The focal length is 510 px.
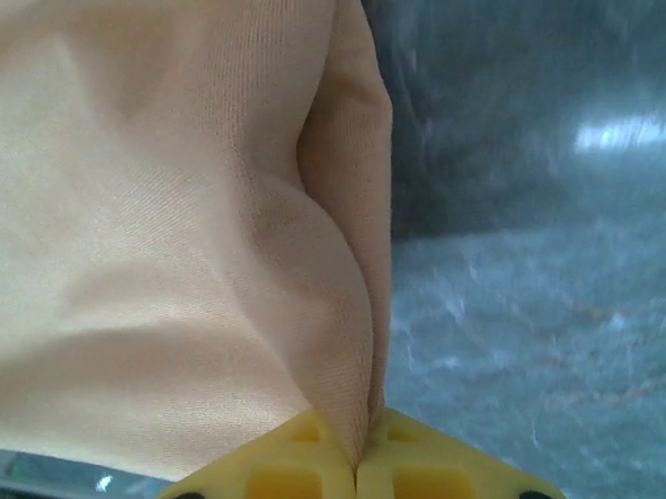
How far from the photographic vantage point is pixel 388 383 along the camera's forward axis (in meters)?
0.150

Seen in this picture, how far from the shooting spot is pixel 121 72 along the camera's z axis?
97 millimetres

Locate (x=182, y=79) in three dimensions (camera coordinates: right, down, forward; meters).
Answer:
(-0.026, -0.030, 0.090)

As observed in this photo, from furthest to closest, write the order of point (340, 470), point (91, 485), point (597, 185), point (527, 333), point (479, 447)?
1. point (91, 485)
2. point (479, 447)
3. point (527, 333)
4. point (597, 185)
5. point (340, 470)

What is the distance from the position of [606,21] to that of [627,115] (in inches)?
0.63

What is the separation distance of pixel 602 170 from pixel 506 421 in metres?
0.084

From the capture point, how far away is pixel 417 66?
0.285 ft

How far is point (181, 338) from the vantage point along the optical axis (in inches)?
5.61

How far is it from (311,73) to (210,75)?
1.7 centimetres

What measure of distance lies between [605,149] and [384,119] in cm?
3.8

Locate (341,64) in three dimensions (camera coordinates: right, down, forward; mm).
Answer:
(2, -31, 87)

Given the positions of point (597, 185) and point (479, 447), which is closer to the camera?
point (597, 185)

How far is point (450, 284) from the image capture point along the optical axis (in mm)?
117

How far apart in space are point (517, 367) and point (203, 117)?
9.5 cm

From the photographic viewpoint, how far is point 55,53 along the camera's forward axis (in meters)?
0.100

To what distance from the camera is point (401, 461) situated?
71 mm

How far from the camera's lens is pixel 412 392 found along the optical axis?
149mm

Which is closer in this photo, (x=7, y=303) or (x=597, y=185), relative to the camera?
(x=597, y=185)

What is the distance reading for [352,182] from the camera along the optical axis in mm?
93

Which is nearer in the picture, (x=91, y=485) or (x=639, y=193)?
(x=639, y=193)

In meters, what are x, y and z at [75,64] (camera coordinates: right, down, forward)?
(-0.049, -0.035, 0.098)

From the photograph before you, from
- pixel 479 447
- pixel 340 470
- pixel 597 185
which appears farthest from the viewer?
pixel 479 447

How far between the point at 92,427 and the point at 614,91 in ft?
0.566
